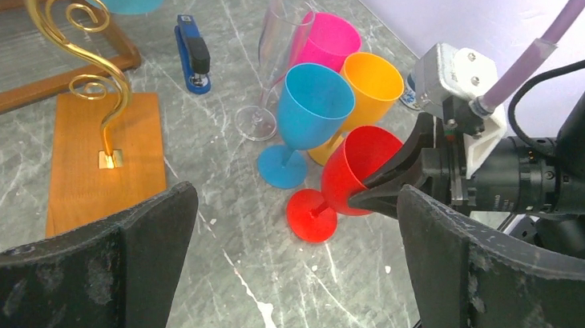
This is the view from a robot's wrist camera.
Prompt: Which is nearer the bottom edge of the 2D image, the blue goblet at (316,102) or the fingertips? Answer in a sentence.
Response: The fingertips are nearer the bottom of the 2D image than the blue goblet at (316,102).

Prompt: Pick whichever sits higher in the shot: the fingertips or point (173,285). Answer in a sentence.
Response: In the shot, the fingertips appear higher than point (173,285).

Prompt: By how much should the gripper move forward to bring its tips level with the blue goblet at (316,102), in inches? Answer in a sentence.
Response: The gripper's remaining advance to be level with the blue goblet at (316,102) is 9.6 in.

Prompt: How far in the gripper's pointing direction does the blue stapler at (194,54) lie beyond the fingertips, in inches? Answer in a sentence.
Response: To be level with the blue stapler at (194,54), the gripper must still advance 13.3 in.

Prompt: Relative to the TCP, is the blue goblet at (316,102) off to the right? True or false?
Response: true

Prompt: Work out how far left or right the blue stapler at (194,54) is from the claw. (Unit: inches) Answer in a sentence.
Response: Taken left-right from the claw, the blue stapler at (194,54) is located 6.5 in left.

